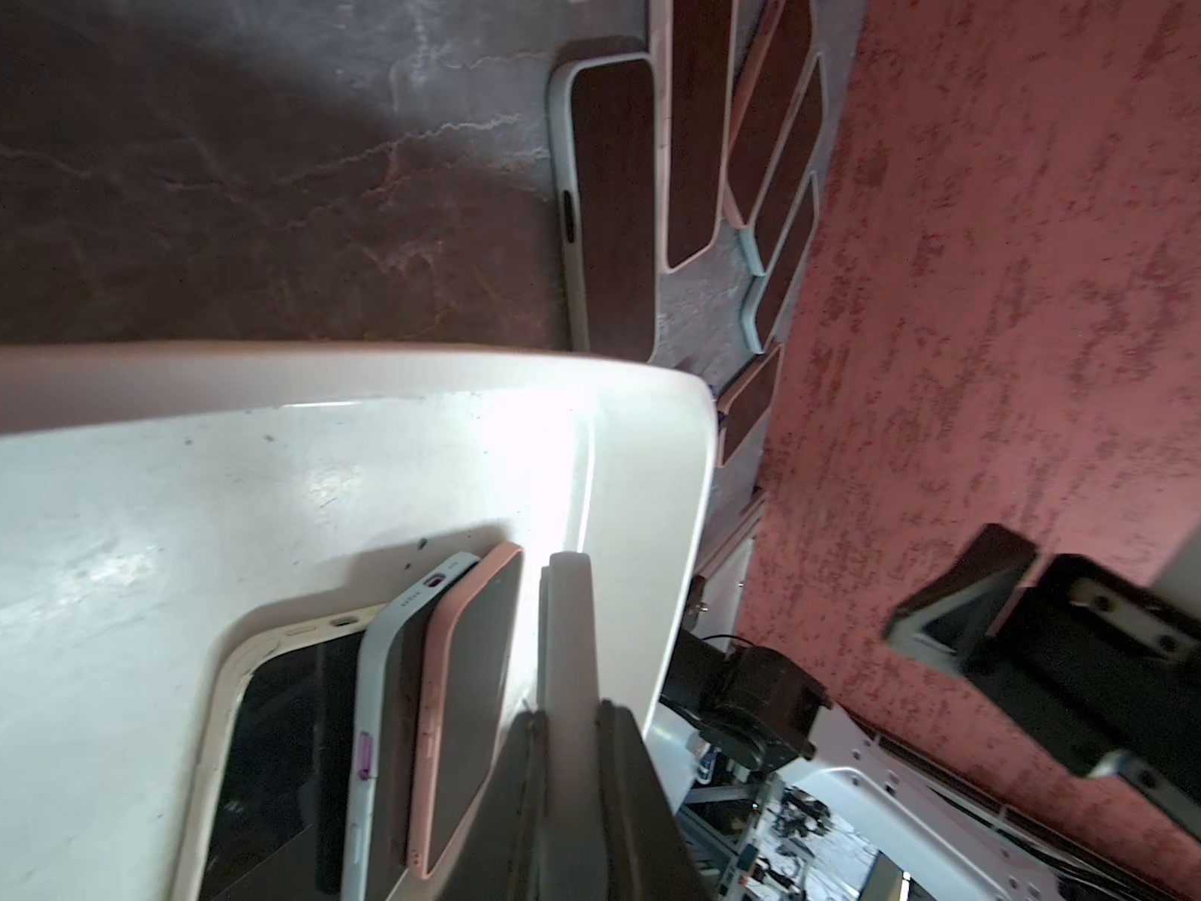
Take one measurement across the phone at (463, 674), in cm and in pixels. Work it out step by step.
Actual size ≈ 14.8 cm
Edge pixels: (436, 863), (480, 562)
Apparent size = sqrt((480 - 436)^2 + (863 - 562)^2) = 304 px
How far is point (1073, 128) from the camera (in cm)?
45.5
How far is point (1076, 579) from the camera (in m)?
0.210
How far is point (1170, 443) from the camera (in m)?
0.473
